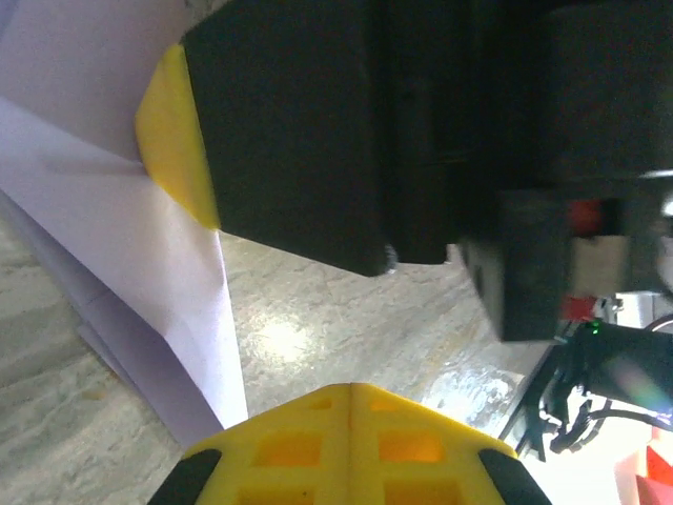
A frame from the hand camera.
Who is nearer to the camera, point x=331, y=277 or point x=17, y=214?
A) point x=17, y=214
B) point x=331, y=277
A
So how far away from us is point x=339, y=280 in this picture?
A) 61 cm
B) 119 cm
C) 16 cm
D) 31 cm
C
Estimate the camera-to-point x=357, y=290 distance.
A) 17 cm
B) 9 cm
A
